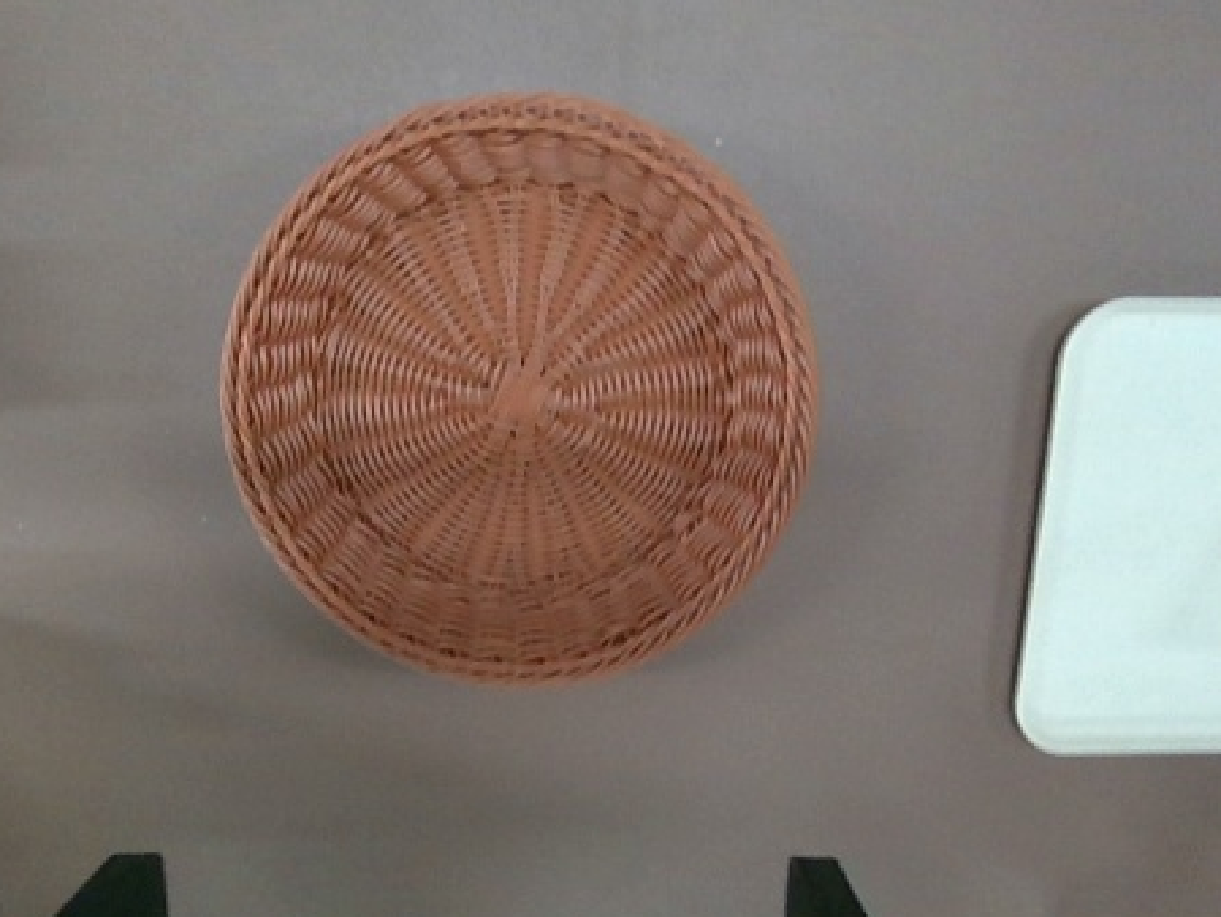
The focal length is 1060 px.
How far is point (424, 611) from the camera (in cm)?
57.1
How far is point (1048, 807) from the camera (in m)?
0.65
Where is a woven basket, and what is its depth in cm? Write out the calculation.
Location: (522, 356)
Edges: (223, 389), (815, 389)
Size in pixels = 815 - 223 = 592 px
True size: about 29.0 cm
Depth = focal length * true size / size in pixels = 1060 * 29.0 / 592 = 51.9 cm
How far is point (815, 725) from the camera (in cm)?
62.9
